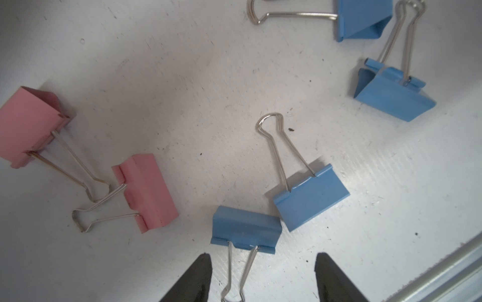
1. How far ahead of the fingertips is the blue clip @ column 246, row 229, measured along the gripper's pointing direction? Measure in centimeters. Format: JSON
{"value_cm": 2.7}
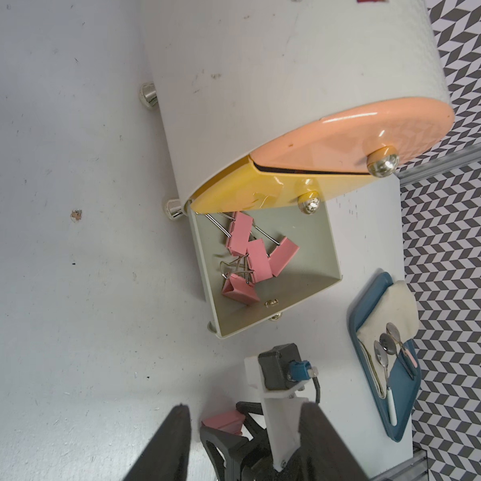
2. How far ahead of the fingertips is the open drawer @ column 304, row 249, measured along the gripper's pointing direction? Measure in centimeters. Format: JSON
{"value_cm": 28.4}
